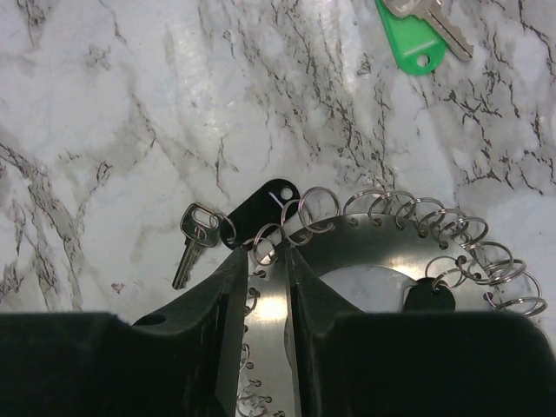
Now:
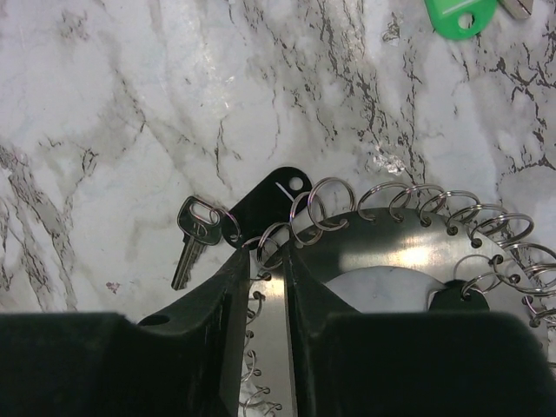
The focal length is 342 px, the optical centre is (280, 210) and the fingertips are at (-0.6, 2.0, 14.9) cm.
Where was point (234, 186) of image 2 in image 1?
[231, 194]
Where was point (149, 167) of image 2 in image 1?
[157, 177]
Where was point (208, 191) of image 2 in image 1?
[208, 199]
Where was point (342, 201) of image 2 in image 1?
[325, 207]
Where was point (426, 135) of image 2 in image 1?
[394, 151]
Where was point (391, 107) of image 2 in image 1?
[365, 128]
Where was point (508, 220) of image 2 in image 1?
[468, 222]
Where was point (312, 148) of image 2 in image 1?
[299, 163]
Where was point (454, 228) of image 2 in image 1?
[425, 231]
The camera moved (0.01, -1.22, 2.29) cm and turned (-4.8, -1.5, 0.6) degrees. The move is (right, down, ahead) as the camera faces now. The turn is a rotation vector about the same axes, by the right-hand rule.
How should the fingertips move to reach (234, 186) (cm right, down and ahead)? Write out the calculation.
In image 1: (231, 194)
Lens distortion: small
Without the rotation = (231, 194) rotated by (4.8, 1.5, -0.6) degrees = (239, 166)
Disparity in y = 166 − 186 = -20 px
Pixels from centre = 166 − 210 = -44 px
Depth = (focal length × move down − pixels from centre × move ahead) ÷ disparity = (342 × (-1.22) − (-44) × 2.29) ÷ (-20) = (-417.24 − (-100.76)) ÷ (-20) = -316.48 ÷ (-20) = 15.8 cm
Right of the camera = (x − centre x) × depth ÷ focal length = (234 − 280) × 15.8 ÷ 342 = -2.1 cm
Down from the camera = (y − centre y) × depth ÷ focal length = (186 − 210) × 15.8 ÷ 342 = -1.1 cm
From the fingertips = (right, down, depth) − fingertips = (-2.1, -1.1, 15.8) − (-0.6, 2.0, 14.9) = (-1.5, -3.1, 0.9) cm
Between the fingers? no
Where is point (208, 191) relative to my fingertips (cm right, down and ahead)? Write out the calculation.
In image 1: (208, 199)
Lens distortion: small
Without the rotation = (208, 199) rotated by (4.8, 1.5, -0.6) degrees = (217, 171)
Disparity in y = 171 − 191 = -20 px
Pixels from centre = 171 − 210 = -39 px
Depth = (focal length × move down − pixels from centre × move ahead) ÷ disparity = (342 × (-1.22) − (-39) × 2.29) ÷ (-20) = (-417.24 − (-89.31)) ÷ (-20) = -327.93 ÷ (-20) = 16.4 cm
Right of the camera = (x − centre x) × depth ÷ focal length = (208 − 280) × 16.4 ÷ 342 = -3.5 cm
Down from the camera = (y − centre y) × depth ÷ focal length = (191 − 210) × 16.4 ÷ 342 = -0.9 cm
From the fingertips = (right, down, depth) − fingertips = (-3.5, -0.9, 16.4) − (-0.6, 2.0, 14.9) = (-2.9, -2.9, 1.5) cm
Between the fingers? no
